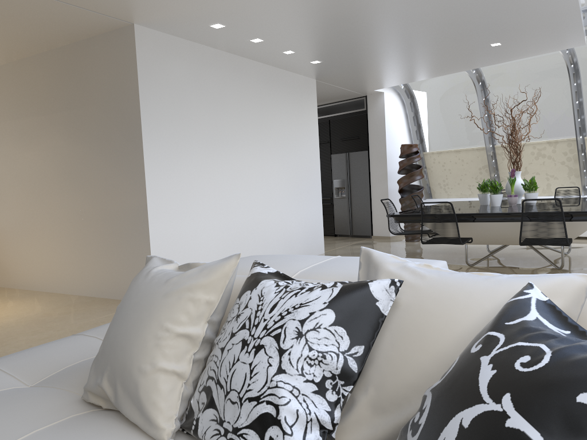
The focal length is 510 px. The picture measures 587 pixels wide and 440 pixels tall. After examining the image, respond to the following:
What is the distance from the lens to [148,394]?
1.41 m

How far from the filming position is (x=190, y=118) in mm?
5879

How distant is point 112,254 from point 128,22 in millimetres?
2465

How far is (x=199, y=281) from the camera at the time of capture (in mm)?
1526

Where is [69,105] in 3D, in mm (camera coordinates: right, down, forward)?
(-2572, -1314, 5841)

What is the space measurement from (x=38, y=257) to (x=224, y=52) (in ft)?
11.5

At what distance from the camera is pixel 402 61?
7.48 m

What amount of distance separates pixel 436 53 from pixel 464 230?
2671 mm

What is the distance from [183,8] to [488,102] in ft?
21.6

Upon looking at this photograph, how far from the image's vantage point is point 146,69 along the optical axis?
5.32 metres

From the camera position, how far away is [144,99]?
17.4ft

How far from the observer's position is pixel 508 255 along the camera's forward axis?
7.33 meters

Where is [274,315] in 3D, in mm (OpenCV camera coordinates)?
(-49, 246, 1308)

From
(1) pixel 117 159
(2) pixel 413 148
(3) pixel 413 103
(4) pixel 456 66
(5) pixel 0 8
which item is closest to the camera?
(5) pixel 0 8

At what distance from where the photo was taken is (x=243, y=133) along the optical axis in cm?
673

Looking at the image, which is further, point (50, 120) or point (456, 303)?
point (50, 120)

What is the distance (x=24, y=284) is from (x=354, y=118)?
682 centimetres

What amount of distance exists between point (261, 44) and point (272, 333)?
18.0 ft

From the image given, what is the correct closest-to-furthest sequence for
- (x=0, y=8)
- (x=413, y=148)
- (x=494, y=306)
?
1. (x=494, y=306)
2. (x=0, y=8)
3. (x=413, y=148)

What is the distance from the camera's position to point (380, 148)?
1012cm

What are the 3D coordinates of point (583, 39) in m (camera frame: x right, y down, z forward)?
(3.86, -2.41, 6.76)

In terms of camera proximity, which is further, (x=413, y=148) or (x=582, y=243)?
(x=413, y=148)

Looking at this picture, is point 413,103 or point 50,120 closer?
point 50,120
